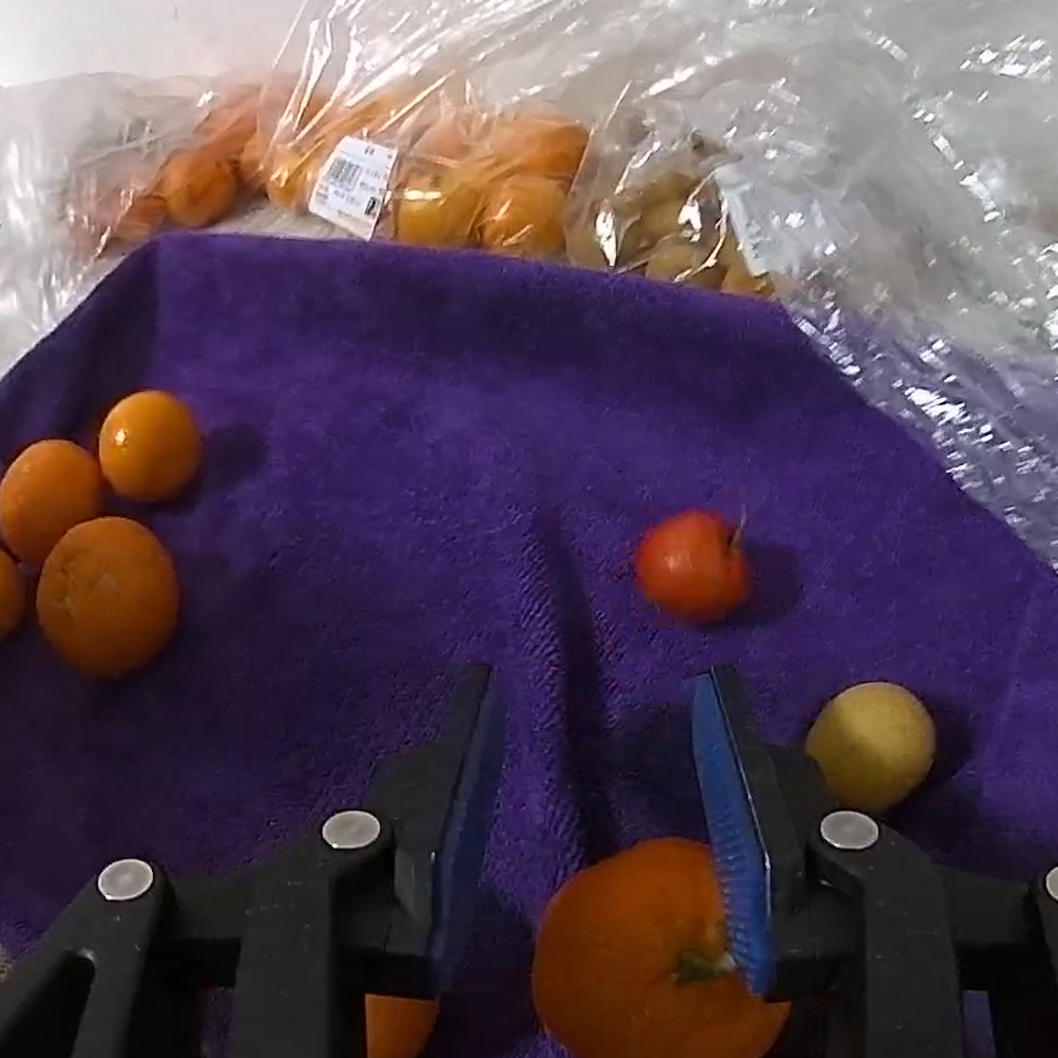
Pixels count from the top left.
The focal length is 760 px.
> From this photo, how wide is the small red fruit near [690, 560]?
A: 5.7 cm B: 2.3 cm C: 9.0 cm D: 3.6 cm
B
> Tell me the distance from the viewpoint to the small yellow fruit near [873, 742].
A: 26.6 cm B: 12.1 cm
B
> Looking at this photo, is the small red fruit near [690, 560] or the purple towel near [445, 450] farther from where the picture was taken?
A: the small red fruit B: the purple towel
B
